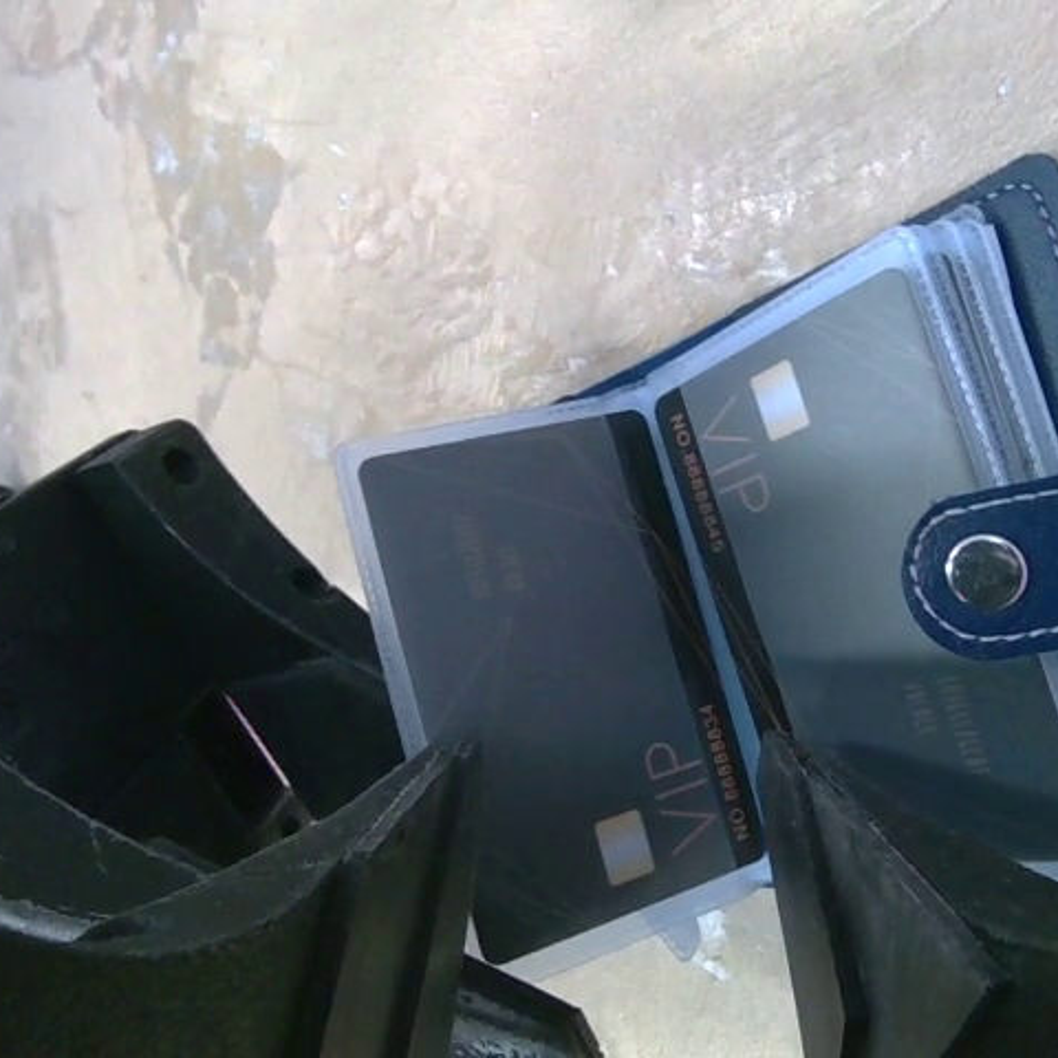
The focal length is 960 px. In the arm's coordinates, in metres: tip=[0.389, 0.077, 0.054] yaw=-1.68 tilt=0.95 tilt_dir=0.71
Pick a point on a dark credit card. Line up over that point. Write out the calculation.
Dark credit card: at (525, 530)
Spot straight below the gripper: (734, 670)
Offset right in the image: about -0.027 m
Offset up in the image: about 0.024 m
Image right, in the arm's axes = (cos(yaw), sin(yaw)) = (cos(-1.68), sin(-1.68)) = (-0.109, -0.994)
Image up, in the arm's axes = (-sin(yaw), cos(yaw)) = (0.994, -0.109)
Move = offset right * image right + offset up * image up = -0.027 * (-0.109, -0.994) + 0.024 * (0.994, -0.109) = (0.027, 0.024) m
Goal = tip + move = (0.389, 0.077) + (0.027, 0.024) = (0.416, 0.101) m
Length of the move = sqrt(0.027^2 + 0.024^2) = 0.036 m
Lined up before moving (within 0.02 m)? 0.036 >= 0.02, so no
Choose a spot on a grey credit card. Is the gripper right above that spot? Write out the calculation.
Grey credit card: at (810, 430)
Spot straight below the gripper: (734, 670)
Offset right in the image: about 0.012 m
Offset up in the image: about 0.043 m
Image right, in the arm's axes = (cos(yaw), sin(yaw)) = (cos(-1.68), sin(-1.68)) = (-0.109, -0.994)
Image up, in the arm's axes = (-sin(yaw), cos(yaw)) = (0.994, -0.109)
Move = offset right * image right + offset up * image up = 0.012 * (-0.109, -0.994) + 0.043 * (0.994, -0.109) = (0.041, -0.017) m
Goal = tip + move = (0.389, 0.077) + (0.041, -0.017) = (0.430, 0.060) m
Length of the move = sqrt(0.041^2 + (-0.017)^2) = 0.044 m
Lined up (within 0.02 m)? 0.044 >= 0.02, so no
